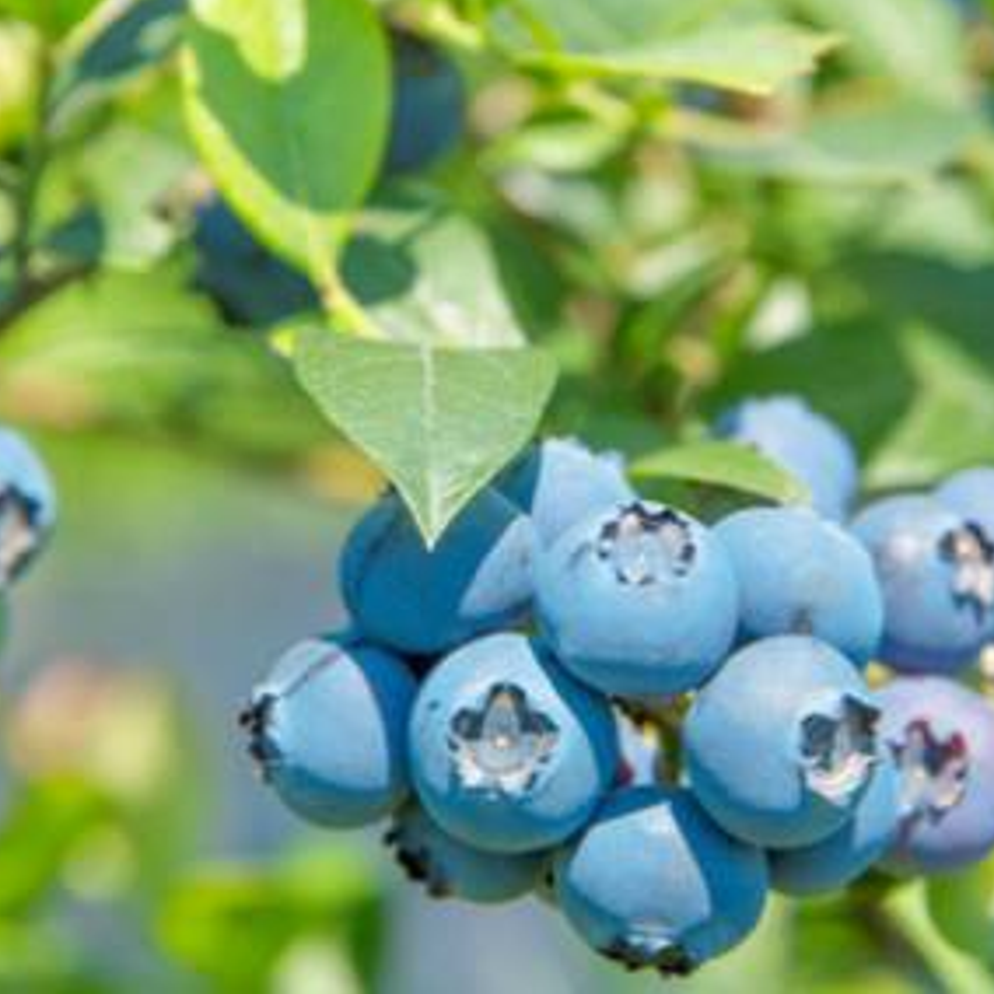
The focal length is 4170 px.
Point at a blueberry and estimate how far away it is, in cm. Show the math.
Pixel: (659, 883)
Edge pixels: (558, 862), (764, 908)
Span in the image = √((764 - 558)² + (908 - 862)²) = 211 px
Real span ≈ 1.5 cm
Distance from the camera = focal length · real span / span in the image = 4170 · 1.5 / 211 = 29.6 cm
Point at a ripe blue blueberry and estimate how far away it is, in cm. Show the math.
Pixel: (509, 747)
Edge pixels: (453, 652), (565, 838)
Span in the image = √((565 - 453)² + (838 - 652)²) = 217 px
Real span ≈ 1.6 cm
Distance from the camera = focal length · real span / span in the image = 4170 · 1.6 / 217 = 30.7 cm
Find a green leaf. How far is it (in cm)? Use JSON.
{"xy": [285, 78], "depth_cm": 34.3}
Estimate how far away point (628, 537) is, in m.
0.30
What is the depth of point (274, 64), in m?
0.34
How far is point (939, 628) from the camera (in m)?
0.32
